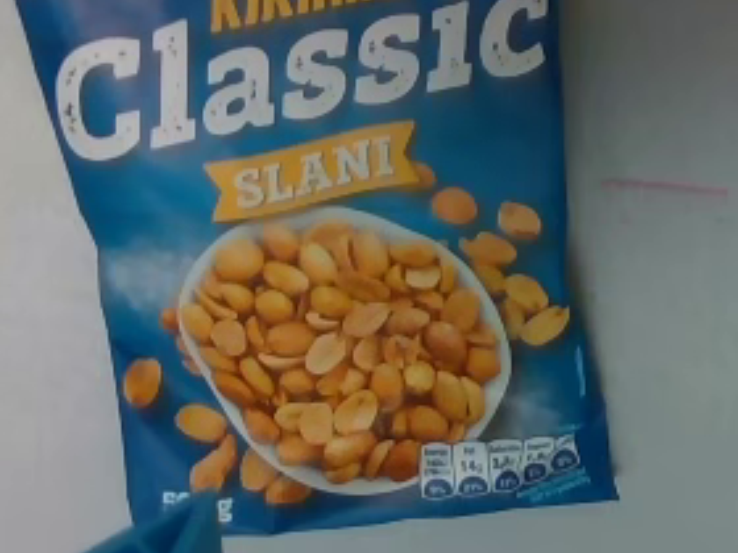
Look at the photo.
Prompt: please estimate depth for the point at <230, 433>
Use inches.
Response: 17.4 in or so.

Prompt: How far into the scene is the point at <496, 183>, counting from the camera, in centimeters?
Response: Maybe 39.0 cm.

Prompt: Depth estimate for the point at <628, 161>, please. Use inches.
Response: 16.9 in or so.

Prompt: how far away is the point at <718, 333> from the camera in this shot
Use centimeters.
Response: Around 44.1 cm.

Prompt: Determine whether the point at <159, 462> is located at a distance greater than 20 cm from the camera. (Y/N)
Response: Y.

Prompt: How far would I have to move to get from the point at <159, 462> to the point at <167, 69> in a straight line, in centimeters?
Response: My estimate is 11.4 cm.

